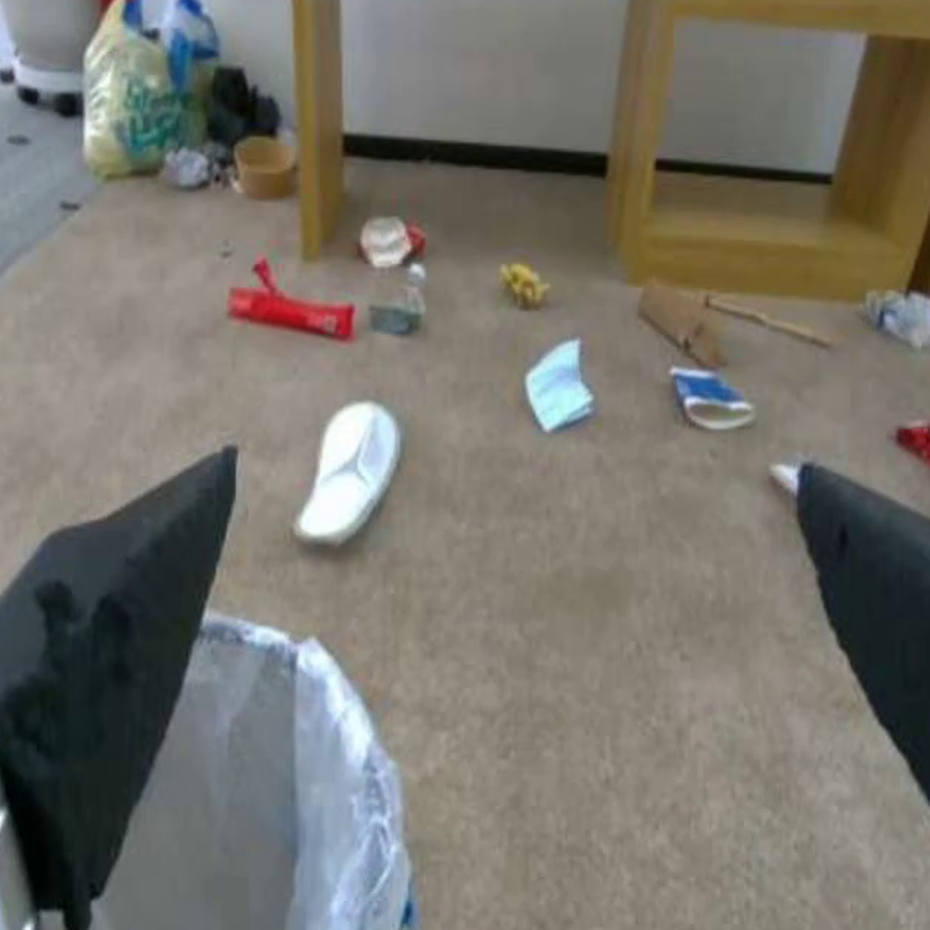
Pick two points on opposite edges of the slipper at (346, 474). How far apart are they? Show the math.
Real size ≈ 9.7 cm
Opposite edges: (318, 465), (387, 487)
Size in the image = √((387 - 318)² + (487 - 465)²) = 72 px
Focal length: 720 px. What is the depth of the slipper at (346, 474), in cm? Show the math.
Depth = focal length · real size / size in the image = 720 · 9.7 / 72 = 97.0 cm
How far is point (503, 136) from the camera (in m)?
2.008
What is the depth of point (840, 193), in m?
1.713
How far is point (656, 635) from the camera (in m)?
0.812
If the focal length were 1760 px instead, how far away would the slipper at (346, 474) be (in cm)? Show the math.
Depth = focal length · real size / size in the image = 1760 · 9.7 / 72 = 237.1 cm
